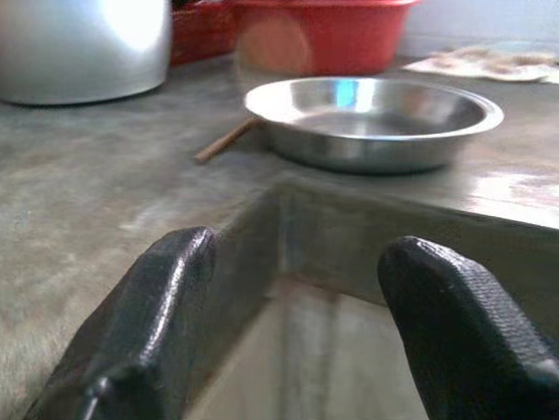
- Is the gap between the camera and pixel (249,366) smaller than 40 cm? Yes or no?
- yes
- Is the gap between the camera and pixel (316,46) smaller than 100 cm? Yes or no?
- yes
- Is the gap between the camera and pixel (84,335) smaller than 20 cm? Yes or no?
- yes
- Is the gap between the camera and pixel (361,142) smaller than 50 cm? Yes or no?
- yes
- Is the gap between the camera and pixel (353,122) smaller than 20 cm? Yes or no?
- no
